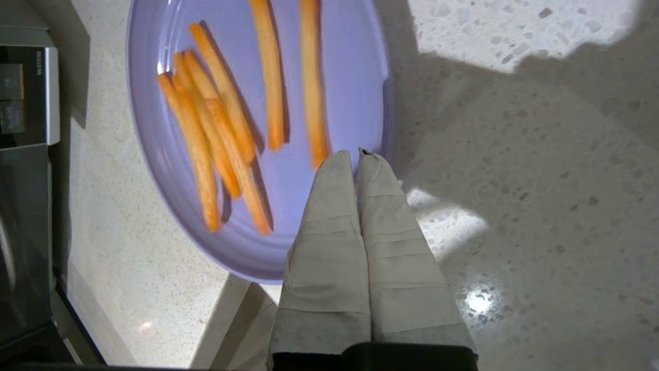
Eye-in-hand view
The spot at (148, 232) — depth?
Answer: Looks like 354 mm.
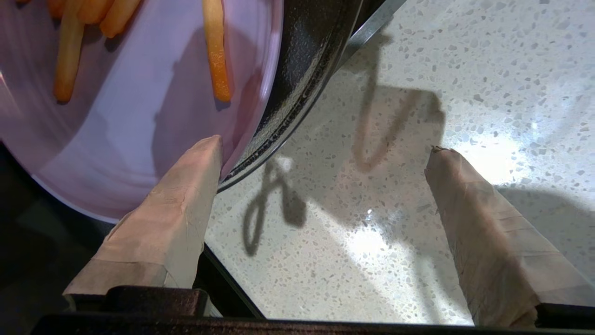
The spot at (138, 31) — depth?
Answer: Looks like 165 mm.
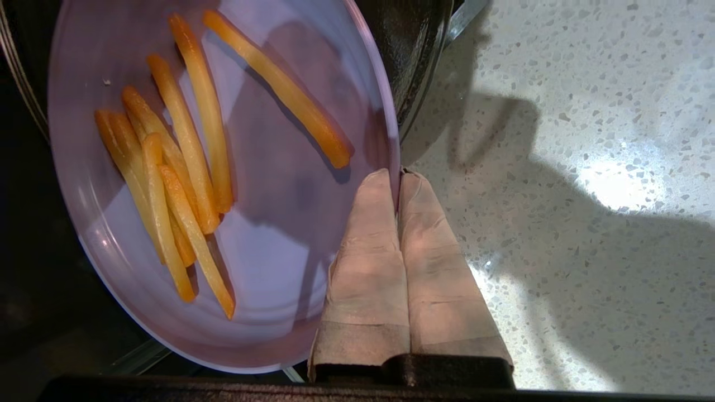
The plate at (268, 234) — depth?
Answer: Looks like 199 mm.
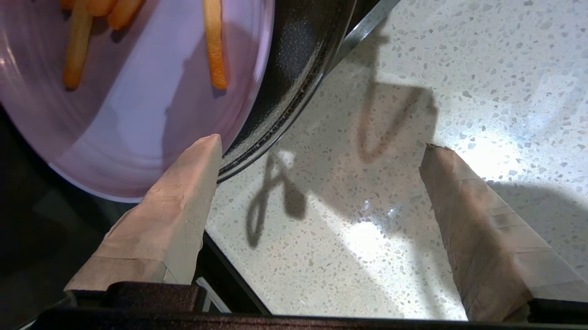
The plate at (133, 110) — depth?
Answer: Looks like 183 mm.
